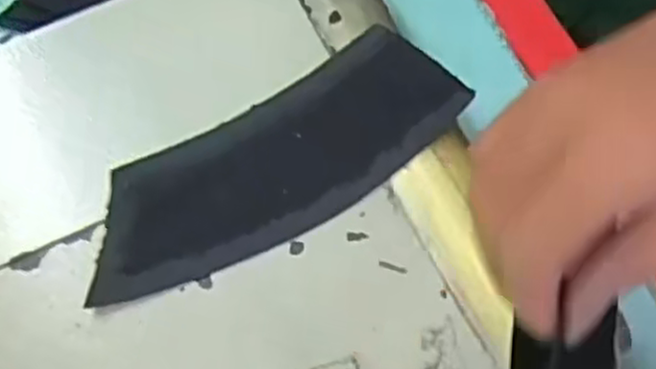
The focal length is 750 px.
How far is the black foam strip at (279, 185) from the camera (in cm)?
29.0
